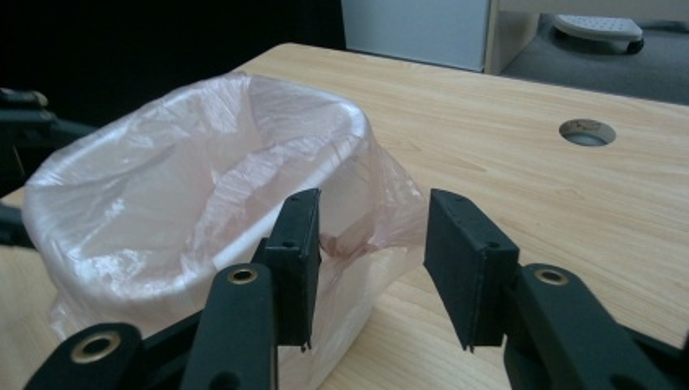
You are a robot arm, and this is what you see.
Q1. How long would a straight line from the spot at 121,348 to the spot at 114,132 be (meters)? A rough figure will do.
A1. 0.16m

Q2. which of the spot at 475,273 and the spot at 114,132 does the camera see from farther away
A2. The spot at 114,132

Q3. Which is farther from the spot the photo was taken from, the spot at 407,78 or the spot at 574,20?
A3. The spot at 574,20

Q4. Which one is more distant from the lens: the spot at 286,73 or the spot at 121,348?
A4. The spot at 286,73

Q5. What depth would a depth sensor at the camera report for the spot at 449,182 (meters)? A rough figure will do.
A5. 0.34m

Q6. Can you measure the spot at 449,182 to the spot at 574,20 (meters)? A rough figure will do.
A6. 1.87m

